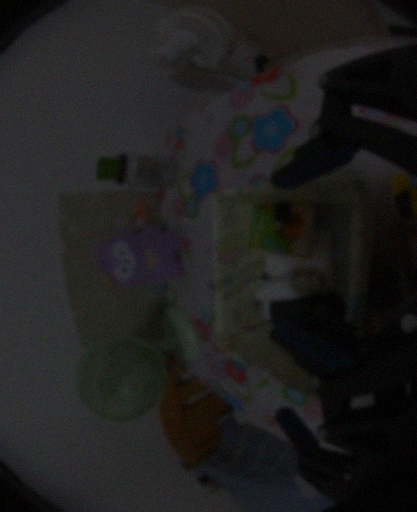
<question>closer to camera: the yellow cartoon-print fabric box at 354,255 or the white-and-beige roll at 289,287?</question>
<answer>yellow cartoon-print fabric box</answer>
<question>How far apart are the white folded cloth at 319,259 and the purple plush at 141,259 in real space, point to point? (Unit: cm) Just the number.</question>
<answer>37</answer>
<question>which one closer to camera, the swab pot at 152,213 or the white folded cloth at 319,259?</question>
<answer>white folded cloth</answer>
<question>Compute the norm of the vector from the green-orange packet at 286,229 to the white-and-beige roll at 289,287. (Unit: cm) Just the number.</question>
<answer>6</answer>
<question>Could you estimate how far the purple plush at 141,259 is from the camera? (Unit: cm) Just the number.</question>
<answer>43</answer>
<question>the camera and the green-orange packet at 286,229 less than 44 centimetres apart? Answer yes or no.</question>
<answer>Yes.</answer>
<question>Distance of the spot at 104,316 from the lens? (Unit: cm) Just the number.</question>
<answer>50</answer>
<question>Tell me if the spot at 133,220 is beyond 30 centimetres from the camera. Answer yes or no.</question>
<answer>Yes.</answer>
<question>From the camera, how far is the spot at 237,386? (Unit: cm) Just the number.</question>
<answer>37</answer>
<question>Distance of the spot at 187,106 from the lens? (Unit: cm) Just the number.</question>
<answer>57</answer>
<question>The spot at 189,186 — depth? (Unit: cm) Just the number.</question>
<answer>41</answer>
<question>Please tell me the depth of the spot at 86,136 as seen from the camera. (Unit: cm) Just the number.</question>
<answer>40</answer>
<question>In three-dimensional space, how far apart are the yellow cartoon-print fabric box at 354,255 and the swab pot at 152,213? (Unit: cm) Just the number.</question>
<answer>45</answer>
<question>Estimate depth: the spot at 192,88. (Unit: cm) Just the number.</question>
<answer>57</answer>
